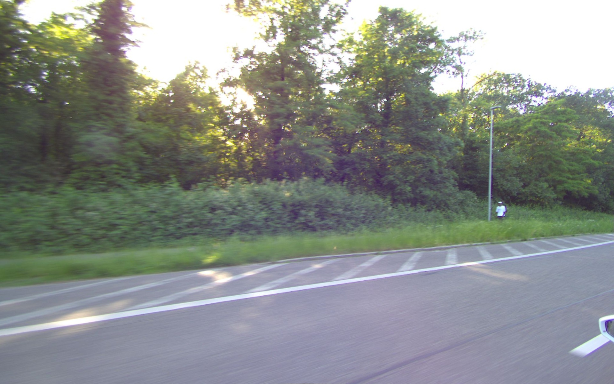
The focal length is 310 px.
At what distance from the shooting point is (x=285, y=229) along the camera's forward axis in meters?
14.0

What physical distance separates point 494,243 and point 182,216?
42.2 feet

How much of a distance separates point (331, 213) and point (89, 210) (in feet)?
33.7

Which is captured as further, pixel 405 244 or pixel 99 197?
pixel 99 197

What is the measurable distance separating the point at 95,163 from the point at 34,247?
6.13 meters

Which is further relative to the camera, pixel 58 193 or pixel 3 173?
pixel 3 173

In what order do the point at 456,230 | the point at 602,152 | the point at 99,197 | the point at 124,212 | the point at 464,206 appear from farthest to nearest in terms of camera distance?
the point at 602,152 → the point at 464,206 → the point at 456,230 → the point at 99,197 → the point at 124,212

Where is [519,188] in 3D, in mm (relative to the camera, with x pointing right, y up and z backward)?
(20329, 535, -30427)

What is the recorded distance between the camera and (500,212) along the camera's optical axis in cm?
2182

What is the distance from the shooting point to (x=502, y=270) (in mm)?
7344

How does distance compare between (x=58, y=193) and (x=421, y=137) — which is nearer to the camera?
(x=58, y=193)

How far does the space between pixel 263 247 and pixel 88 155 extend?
9.81 metres

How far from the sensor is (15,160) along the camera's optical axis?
43.6 feet

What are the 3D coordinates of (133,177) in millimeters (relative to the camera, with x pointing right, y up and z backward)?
(-8387, 763, -14987)

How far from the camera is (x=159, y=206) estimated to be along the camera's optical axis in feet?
39.9

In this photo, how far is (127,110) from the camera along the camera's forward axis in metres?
15.0

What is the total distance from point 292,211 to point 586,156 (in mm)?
33960

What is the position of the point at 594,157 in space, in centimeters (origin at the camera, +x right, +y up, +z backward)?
(3259, 400, -3591)

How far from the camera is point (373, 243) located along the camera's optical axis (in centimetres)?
1088

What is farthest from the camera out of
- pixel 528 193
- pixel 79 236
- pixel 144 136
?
pixel 528 193

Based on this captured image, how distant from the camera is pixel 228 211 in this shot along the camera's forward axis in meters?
13.1

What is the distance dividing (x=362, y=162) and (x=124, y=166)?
1471 centimetres

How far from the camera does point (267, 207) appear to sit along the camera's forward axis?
14645mm
